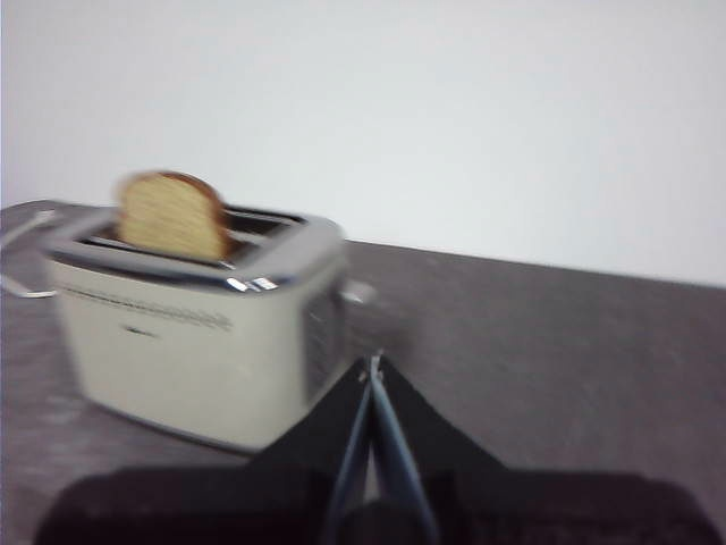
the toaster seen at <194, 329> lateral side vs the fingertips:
left
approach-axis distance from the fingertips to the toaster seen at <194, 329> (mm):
245
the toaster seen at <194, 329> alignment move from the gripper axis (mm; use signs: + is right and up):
[-136, -112]
